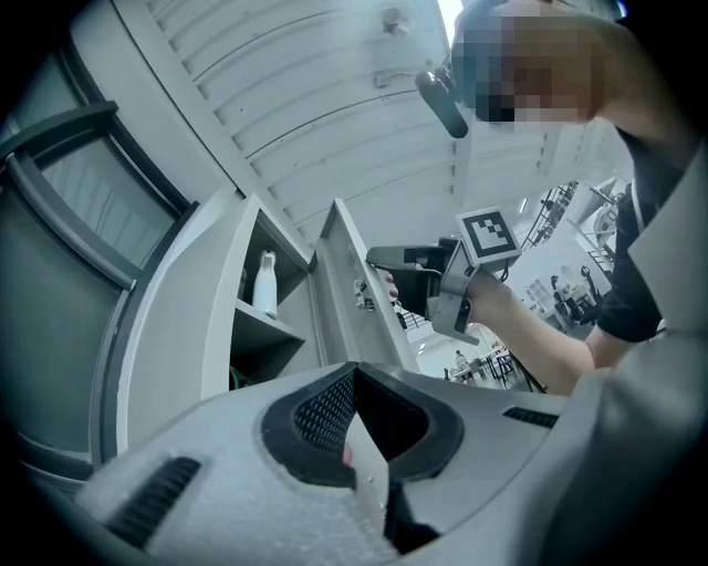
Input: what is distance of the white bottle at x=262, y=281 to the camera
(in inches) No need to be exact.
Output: Close to 14 in.
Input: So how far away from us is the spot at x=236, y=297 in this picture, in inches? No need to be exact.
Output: Estimated at 8 in.
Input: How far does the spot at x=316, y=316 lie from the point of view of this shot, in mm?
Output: Close to 442 mm.
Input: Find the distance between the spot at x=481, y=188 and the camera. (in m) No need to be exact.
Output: Somewhere near 1.65 m.
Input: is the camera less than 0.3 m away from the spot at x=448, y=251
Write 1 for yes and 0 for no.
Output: 1
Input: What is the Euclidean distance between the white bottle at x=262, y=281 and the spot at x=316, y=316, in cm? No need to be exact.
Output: About 17 cm apart.
